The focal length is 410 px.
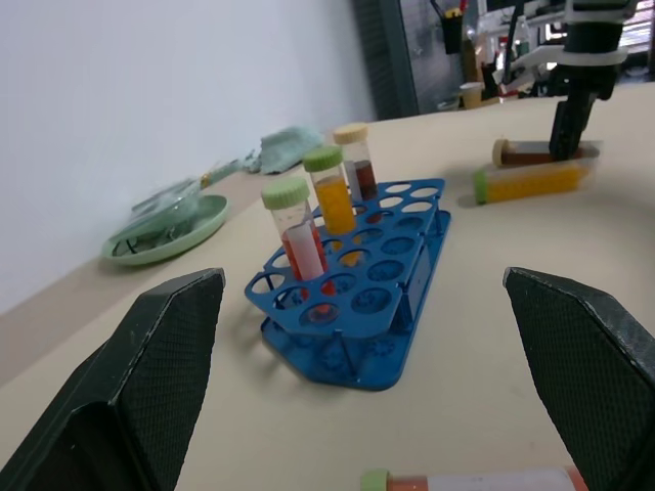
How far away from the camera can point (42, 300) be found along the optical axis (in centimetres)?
52.9

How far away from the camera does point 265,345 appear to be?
1.053ft

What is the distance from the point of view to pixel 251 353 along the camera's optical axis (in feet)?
1.04

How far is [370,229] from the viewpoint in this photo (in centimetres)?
35.4

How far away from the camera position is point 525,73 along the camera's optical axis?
1.413 feet

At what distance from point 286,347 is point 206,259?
0.24m

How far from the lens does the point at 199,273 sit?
3.60 inches

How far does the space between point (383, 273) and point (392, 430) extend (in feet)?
0.37

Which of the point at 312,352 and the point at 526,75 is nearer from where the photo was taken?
the point at 312,352

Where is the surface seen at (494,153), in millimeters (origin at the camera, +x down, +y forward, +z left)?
(-116, 500, -209)

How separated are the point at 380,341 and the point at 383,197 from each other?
173 mm

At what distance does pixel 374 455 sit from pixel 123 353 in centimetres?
18.6

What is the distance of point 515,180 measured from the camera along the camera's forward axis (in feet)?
1.38

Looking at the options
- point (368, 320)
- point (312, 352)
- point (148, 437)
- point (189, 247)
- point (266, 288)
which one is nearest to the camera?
point (148, 437)

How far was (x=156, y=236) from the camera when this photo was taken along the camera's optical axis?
0.56 meters

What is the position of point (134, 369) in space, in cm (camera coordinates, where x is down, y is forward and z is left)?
(1.9, 6.1, 2.9)

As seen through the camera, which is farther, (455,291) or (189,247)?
(189,247)

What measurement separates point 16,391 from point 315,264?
0.978 ft

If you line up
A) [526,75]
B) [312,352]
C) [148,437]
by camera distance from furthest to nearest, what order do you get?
[526,75]
[312,352]
[148,437]

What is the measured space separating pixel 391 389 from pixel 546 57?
0.38 metres

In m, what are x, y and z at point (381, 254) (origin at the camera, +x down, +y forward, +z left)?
(0.006, 0.309, -0.041)

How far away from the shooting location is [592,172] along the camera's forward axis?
41.4 cm

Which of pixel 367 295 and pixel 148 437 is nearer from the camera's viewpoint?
pixel 148 437
